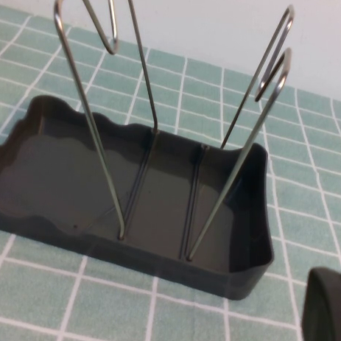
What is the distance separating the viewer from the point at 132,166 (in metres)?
0.44

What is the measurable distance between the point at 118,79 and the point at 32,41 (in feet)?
0.41

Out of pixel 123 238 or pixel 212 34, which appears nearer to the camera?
pixel 123 238

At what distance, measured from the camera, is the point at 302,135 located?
0.59m

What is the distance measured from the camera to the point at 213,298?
1.089ft

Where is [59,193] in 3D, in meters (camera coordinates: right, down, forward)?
(-0.096, 0.020, 0.382)

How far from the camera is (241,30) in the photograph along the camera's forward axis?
64.5 centimetres

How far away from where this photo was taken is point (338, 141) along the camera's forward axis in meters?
0.61

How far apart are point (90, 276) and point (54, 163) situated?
0.444 feet

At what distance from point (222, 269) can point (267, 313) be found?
0.05m

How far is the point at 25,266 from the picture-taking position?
307 millimetres

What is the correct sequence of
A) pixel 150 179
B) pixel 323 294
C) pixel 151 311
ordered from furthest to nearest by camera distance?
1. pixel 150 179
2. pixel 151 311
3. pixel 323 294

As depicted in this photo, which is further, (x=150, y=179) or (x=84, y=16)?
(x=84, y=16)

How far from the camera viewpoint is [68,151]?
0.43 metres

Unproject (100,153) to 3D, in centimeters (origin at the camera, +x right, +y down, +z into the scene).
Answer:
(-4.5, -1.1, 28.6)

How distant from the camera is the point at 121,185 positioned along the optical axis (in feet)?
1.35

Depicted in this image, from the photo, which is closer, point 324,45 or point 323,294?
point 323,294

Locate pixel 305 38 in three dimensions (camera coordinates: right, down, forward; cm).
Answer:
(19.3, -18.9, 65.0)

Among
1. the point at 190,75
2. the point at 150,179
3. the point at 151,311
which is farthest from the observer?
the point at 190,75

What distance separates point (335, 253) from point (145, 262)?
0.20 m

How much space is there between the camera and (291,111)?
2.099ft

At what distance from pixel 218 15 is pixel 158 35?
0.291ft

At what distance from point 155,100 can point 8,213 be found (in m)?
0.28
